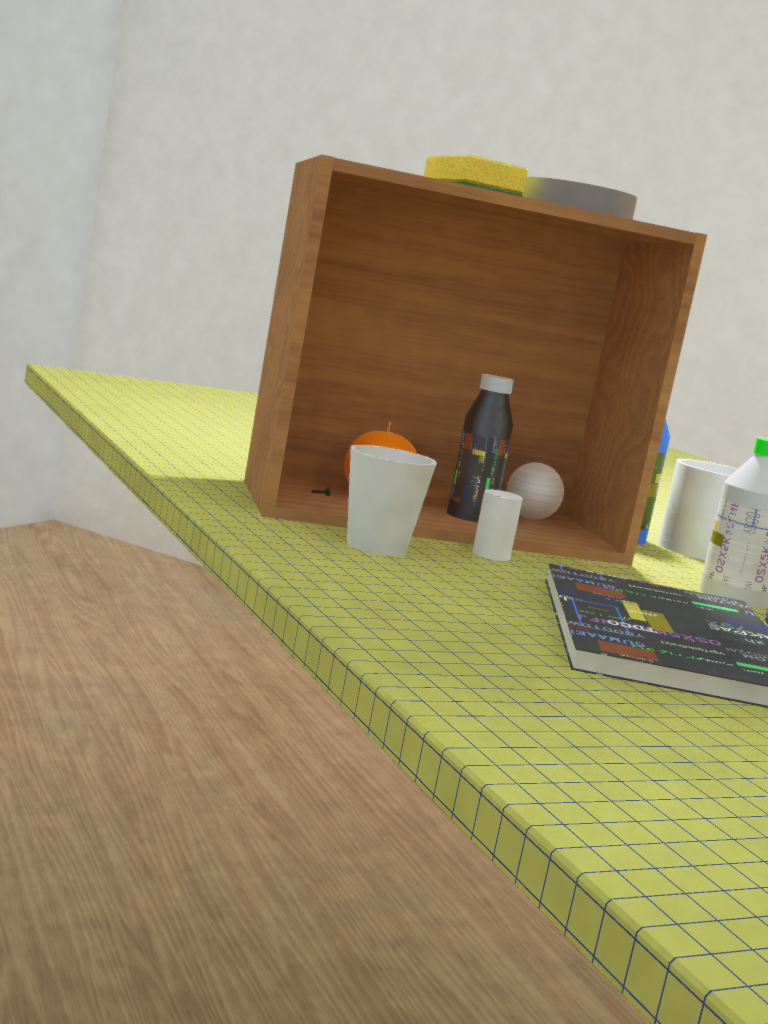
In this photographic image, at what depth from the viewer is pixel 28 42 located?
3.83 m

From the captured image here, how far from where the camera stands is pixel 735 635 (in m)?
0.88

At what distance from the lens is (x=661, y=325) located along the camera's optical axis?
1117mm

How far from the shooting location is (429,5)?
3716 mm

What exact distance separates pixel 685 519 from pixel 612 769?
65.4 centimetres

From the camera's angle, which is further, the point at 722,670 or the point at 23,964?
the point at 23,964

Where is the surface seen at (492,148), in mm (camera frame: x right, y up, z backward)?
(327, 1097, -3678)

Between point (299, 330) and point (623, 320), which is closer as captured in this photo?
point (299, 330)

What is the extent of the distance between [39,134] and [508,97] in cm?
153.0

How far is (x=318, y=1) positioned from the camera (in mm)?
3868

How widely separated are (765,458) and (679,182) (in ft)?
8.60

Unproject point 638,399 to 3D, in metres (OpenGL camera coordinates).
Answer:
(0.239, 0.106, -1.143)

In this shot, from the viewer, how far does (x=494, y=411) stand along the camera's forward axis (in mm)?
1132

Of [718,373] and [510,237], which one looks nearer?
[510,237]

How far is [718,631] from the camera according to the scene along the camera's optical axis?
2.896 ft

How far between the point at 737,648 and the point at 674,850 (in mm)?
335

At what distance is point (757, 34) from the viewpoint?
3334mm
